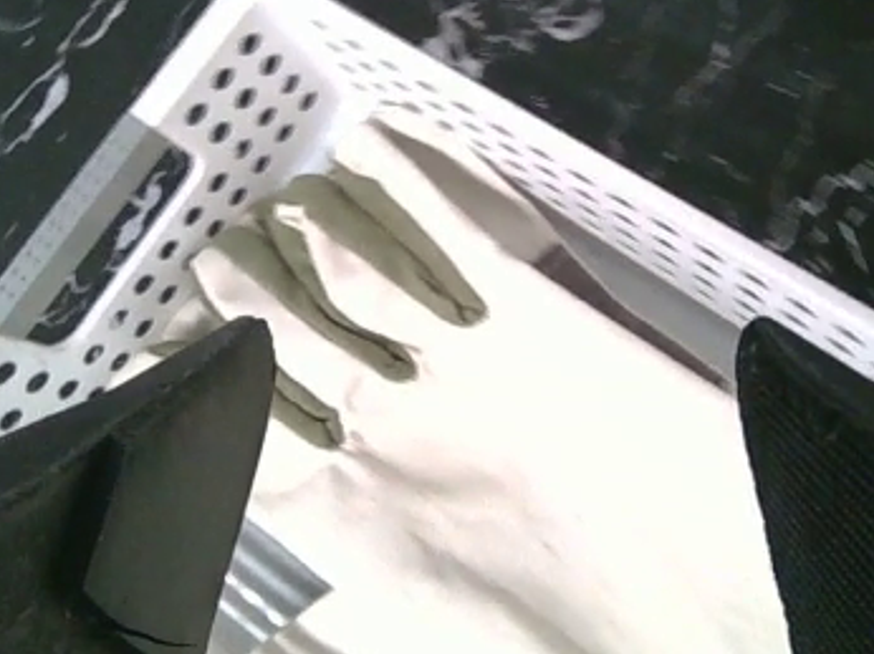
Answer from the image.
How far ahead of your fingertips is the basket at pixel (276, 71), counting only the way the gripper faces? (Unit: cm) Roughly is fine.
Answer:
18
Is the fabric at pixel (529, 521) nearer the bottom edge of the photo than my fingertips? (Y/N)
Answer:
Y
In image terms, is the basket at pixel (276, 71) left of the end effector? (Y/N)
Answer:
Y
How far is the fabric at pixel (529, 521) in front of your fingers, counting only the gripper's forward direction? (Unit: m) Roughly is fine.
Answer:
0.05
